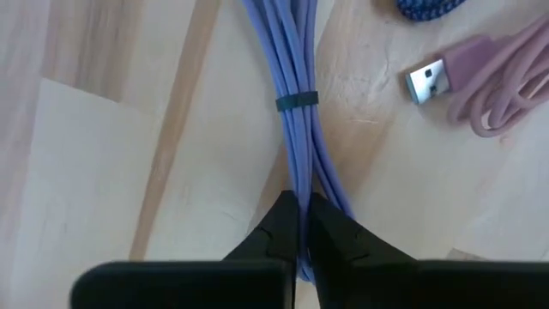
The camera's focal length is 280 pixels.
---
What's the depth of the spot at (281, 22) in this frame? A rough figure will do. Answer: The depth is 9 cm.
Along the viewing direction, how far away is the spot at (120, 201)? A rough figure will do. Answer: About 12 cm from the camera.
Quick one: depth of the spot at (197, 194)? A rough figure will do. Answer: 12 cm or so.
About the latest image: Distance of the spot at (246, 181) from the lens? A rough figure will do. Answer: It's about 12 cm away.
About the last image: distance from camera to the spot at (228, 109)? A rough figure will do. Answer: Somewhere near 11 cm.
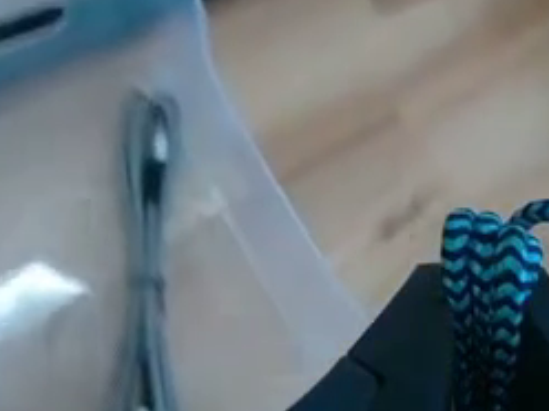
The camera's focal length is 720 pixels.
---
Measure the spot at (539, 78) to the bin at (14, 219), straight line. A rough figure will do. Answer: About 29 cm, straight-line.
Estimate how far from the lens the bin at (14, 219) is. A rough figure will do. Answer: Roughly 32 cm.
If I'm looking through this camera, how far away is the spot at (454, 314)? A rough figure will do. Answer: It's roughly 9 cm from the lens.
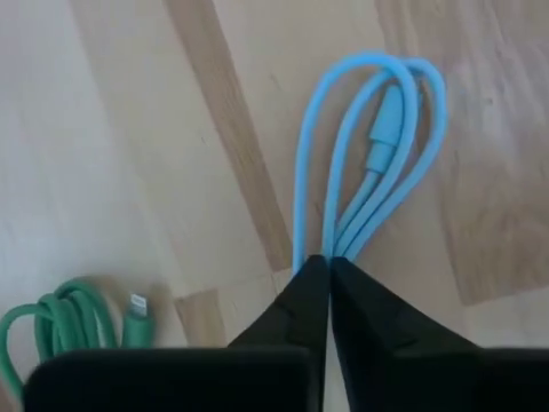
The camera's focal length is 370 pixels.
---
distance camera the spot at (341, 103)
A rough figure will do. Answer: About 10 cm.
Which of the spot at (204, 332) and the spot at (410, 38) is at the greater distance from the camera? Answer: The spot at (204, 332) is the farther one.
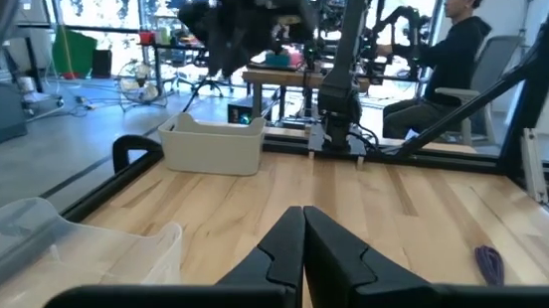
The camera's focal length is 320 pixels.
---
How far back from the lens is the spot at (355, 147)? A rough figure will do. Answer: Maybe 72 cm.
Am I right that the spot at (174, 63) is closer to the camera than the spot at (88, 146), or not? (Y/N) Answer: N
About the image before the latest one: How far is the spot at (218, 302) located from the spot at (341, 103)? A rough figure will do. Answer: Looks like 7 cm.
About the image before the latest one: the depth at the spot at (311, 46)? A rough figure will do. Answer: Roughly 10 cm.
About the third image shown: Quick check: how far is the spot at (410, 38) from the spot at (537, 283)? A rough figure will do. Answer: Straight line: 7 cm.
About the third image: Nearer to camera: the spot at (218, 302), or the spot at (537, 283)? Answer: The spot at (537, 283) is in front.
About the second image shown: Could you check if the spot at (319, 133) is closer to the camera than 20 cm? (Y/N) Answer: N
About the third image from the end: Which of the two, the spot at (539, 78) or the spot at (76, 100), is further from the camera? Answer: The spot at (539, 78), it's more distant.
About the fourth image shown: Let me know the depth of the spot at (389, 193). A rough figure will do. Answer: Its depth is about 58 cm.
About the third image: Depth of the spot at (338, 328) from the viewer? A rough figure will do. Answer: Maybe 9 cm.
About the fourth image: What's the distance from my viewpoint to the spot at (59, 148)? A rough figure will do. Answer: Roughly 276 cm.
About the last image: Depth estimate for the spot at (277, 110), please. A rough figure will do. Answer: It's 300 cm away.
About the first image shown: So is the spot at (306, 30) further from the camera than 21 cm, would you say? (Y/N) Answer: N
